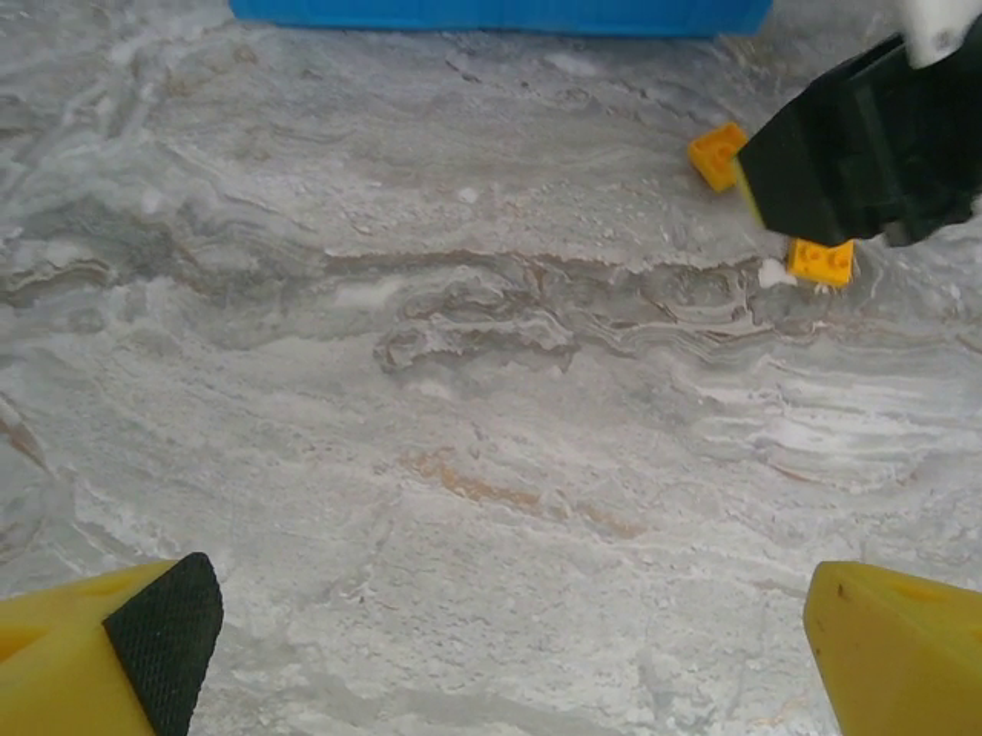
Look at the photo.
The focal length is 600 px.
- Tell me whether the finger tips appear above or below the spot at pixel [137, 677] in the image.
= Above
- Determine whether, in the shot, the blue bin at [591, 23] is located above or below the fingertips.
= Above
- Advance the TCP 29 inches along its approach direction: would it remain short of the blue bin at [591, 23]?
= No
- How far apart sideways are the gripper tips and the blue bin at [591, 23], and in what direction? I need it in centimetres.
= right 4.9
